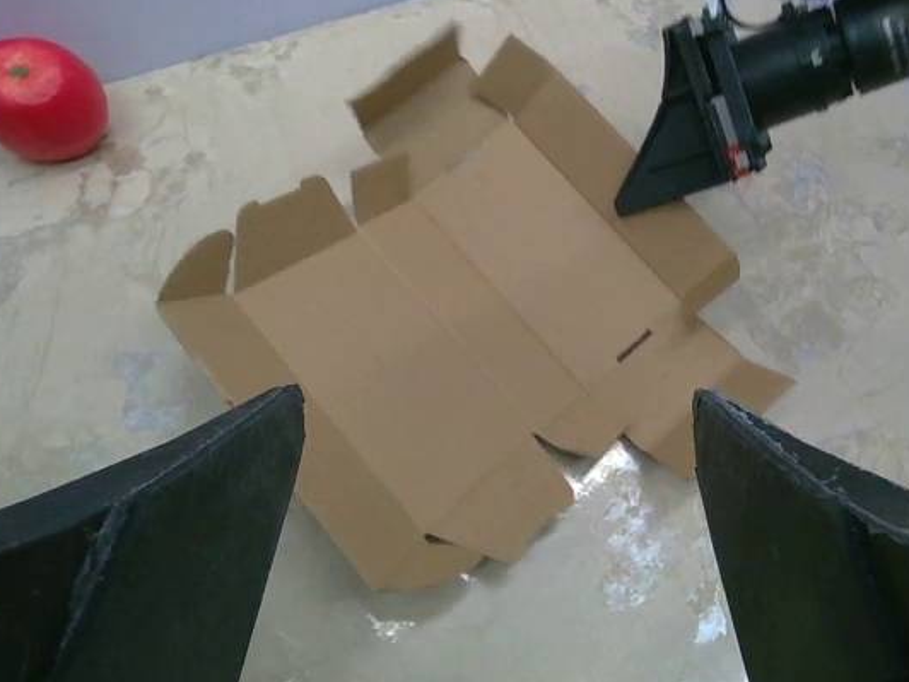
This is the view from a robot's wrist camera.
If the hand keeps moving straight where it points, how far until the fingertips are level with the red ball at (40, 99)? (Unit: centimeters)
Around 29.4 cm to go.
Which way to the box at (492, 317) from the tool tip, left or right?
The box at (492, 317)? left.
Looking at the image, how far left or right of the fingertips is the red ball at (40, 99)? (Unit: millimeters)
My estimate is 304 mm left.
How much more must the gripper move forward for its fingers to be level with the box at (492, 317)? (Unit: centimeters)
20.5 cm in the pointing direction.
